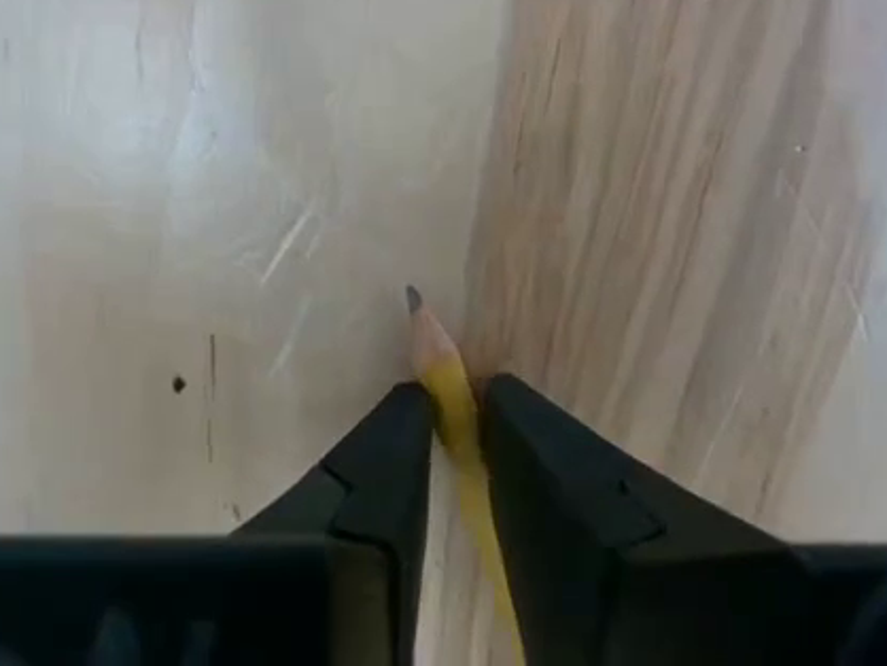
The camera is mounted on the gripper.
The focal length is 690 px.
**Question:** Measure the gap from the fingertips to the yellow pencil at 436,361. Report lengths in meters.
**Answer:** About 0.014 m from the yellow pencil at 436,361.

